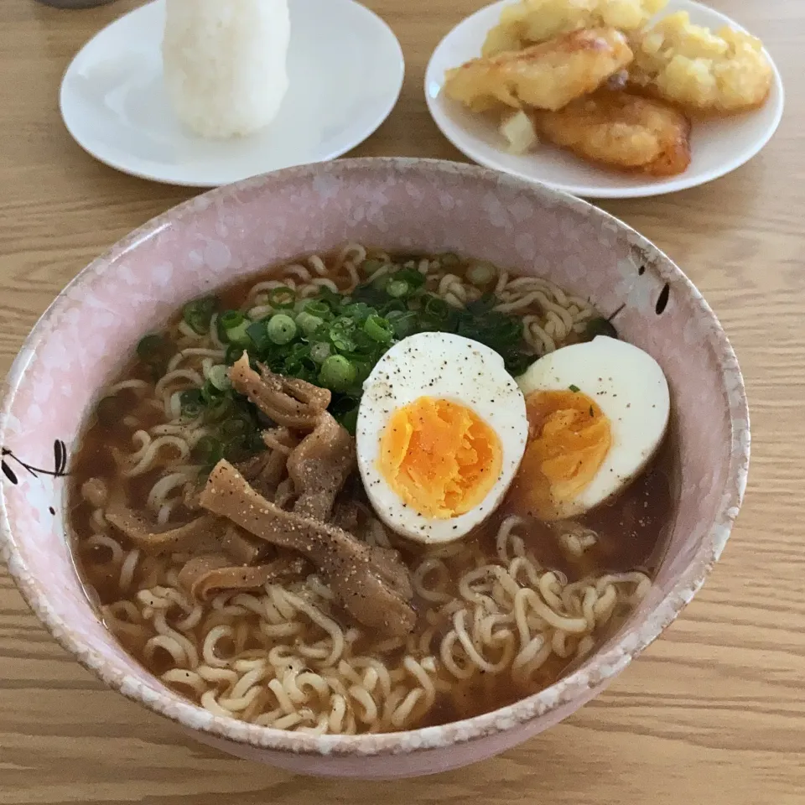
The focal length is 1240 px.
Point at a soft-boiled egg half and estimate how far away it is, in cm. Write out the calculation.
Position in the image: (439, 436)
Endpoints: (426, 542), (451, 334)
Size in the image = √((451 - 426)² + (542 - 334)²) = 209 px
Actual size ≈ 5.5 cm
Depth = focal length × actual size / size in the image = 1240 × 5.5 / 209 = 32.6 cm
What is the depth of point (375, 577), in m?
0.305
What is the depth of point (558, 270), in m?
0.349
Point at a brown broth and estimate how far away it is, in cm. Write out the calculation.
Position in the image: (610, 520)
Endpoints: (73, 482), (656, 566)
Size in the image = √((656 - 73)² + (566 - 482)²) = 589 px
Actual size ≈ 15.2 cm
Depth = focal length × actual size / size in the image = 1240 × 15.2 / 589 = 32.0 cm
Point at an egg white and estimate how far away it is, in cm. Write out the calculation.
Position in the image: (438, 381)
Endpoints: (414, 539), (456, 336)
Size in the image = √((456 - 414)² + (539 - 336)²) = 207 px
Actual size ≈ 5.5 cm
Depth = focal length × actual size / size in the image = 1240 × 5.5 / 207 = 32.9 cm
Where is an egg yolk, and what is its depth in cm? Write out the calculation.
Position in the image: (560, 451)
Endpoints: (537, 516), (580, 392)
Size in the image = √((580 - 537)² + (516 - 392)²) = 131 px
Actual size ≈ 3.5 cm
Depth = focal length × actual size / size in the image = 1240 × 3.5 / 131 = 33.1 cm
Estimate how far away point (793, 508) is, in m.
0.328
